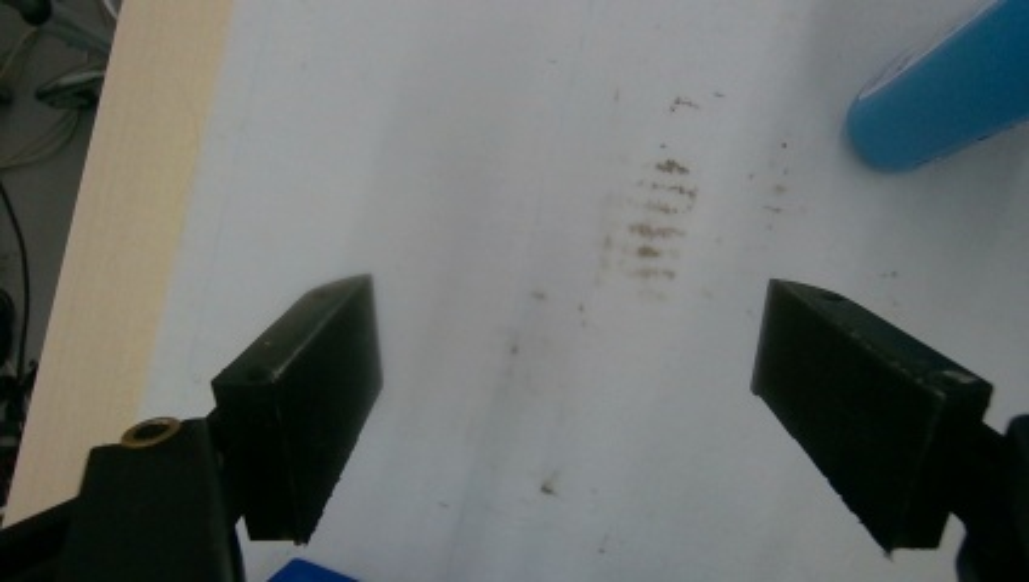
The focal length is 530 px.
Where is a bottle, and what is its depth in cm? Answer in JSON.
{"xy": [933, 98], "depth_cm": 19.7}
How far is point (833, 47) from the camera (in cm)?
26.0
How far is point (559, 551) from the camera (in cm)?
27.7
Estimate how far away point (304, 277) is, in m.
0.296
